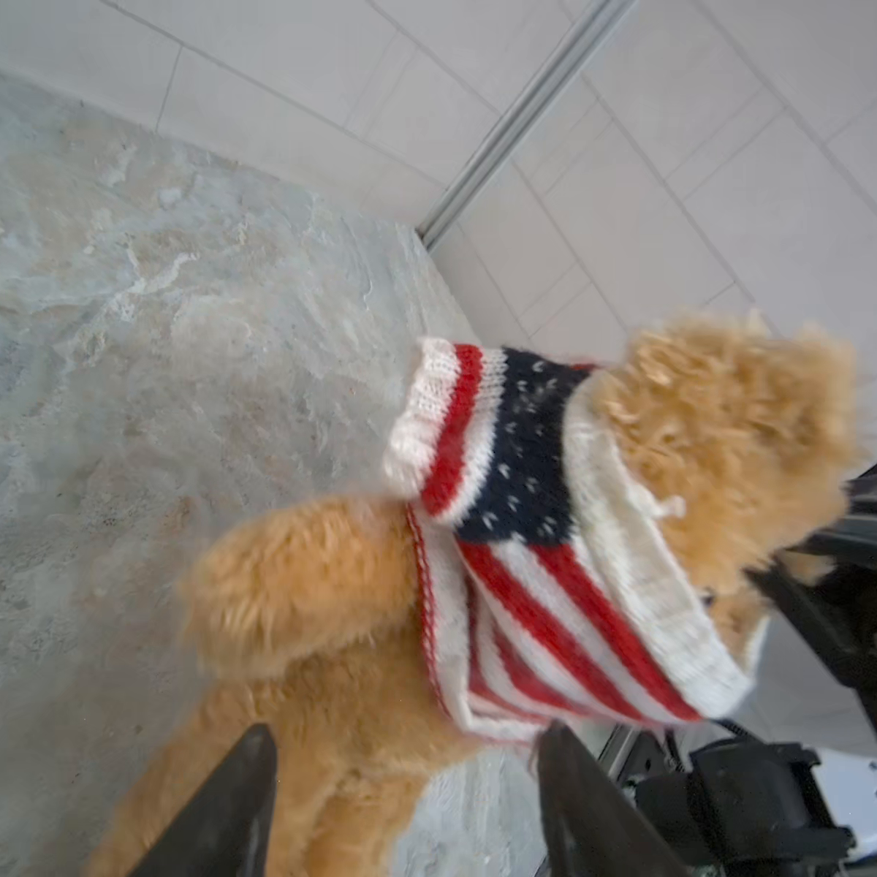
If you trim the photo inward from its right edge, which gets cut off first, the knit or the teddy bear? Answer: the knit
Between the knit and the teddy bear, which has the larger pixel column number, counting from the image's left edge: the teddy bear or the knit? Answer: the knit
